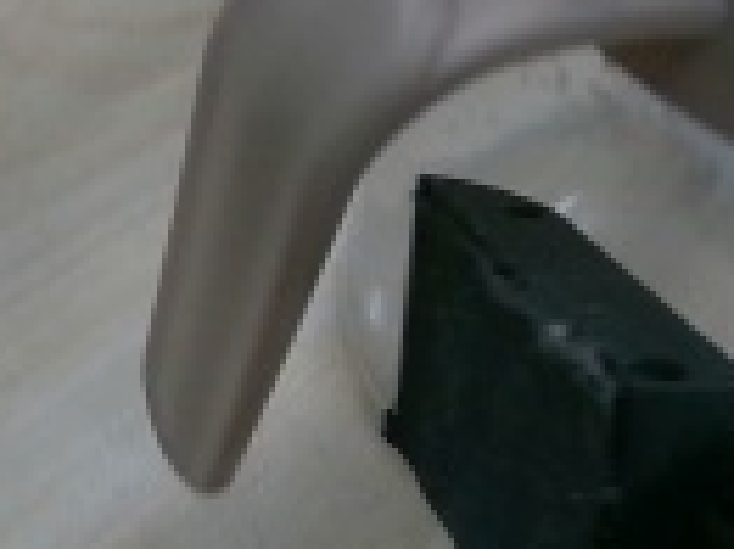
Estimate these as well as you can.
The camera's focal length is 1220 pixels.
### Tell me which of the spot at [451, 316] and the spot at [137, 523] is more distant from the lens.
spot at [137, 523]

### Which is nearer to the camera, would you say: the spot at [663, 355] or the spot at [378, 417]?
spot at [663, 355]

### What's the z-distance of the spot at [103, 53] from the camera in cm? Just the number.
19.2

